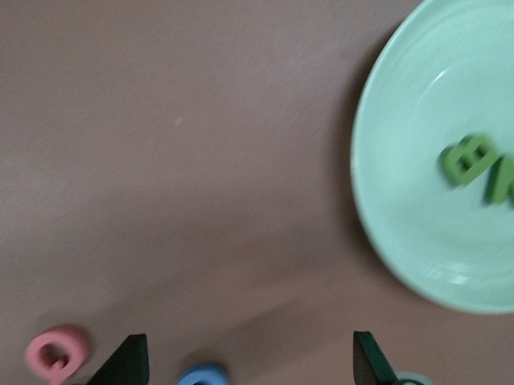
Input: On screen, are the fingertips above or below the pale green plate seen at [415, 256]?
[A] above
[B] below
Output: B
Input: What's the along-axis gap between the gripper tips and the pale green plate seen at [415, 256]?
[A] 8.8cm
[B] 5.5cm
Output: B
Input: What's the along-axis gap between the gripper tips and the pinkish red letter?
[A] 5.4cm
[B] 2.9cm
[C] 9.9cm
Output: A
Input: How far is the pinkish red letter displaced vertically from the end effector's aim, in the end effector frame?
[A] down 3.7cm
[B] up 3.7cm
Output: A
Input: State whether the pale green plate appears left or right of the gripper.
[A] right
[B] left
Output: A
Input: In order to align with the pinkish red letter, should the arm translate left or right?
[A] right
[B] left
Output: B
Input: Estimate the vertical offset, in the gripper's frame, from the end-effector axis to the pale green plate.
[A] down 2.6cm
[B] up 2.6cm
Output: B
